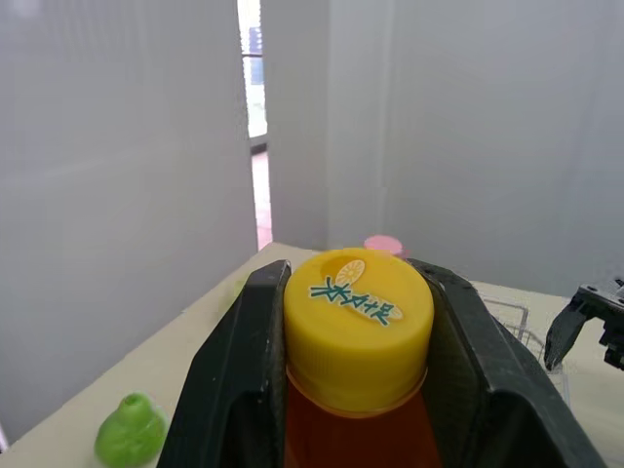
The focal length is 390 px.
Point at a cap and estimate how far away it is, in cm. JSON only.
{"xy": [358, 306], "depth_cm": 7.5}
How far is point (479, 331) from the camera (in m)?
0.066
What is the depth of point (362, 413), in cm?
7.4
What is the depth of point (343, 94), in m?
0.916
